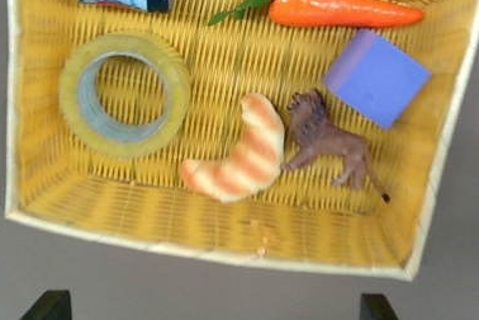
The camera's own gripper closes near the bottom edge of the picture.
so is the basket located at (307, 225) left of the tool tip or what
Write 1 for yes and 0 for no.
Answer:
0
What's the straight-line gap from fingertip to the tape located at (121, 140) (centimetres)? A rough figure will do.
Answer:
Approx. 31 cm.
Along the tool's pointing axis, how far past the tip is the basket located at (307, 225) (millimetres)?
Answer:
Approx. 323 mm.
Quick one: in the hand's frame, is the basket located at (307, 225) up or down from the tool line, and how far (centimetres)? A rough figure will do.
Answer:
Down 8 cm.
